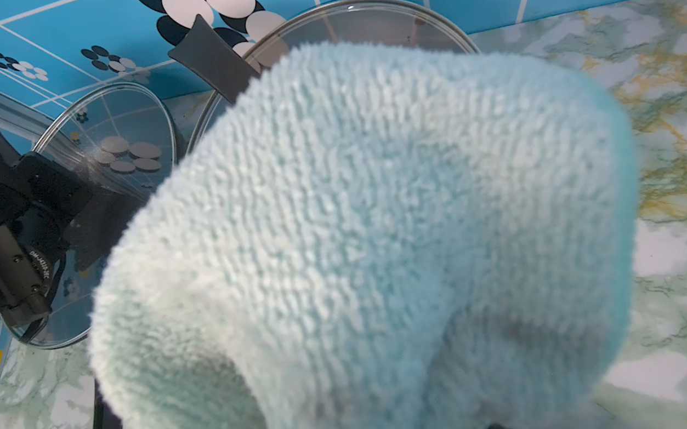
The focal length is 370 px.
- I want to know how far the fluffy mint-green cloth near (370, 236) is from the camera. Answer in a sentence.
- The fluffy mint-green cloth near (370, 236) appears at a camera distance of 5.6 centimeters.
- Does the point at (280, 329) appear deeper in the image than the point at (603, 399)?
- No.
- Determine whether the point at (157, 378) or the point at (106, 113) is closer to the camera. Answer in a sentence.
- Of the point at (106, 113) and the point at (157, 378), the one nearer the lens is the point at (157, 378).
- From where the camera is, is the point at (99, 130) the more distant one compared to the point at (259, 216)?
- Yes.
- Check whether the distance from the camera to the point at (27, 421) is below 80 centimeters.
- Yes.
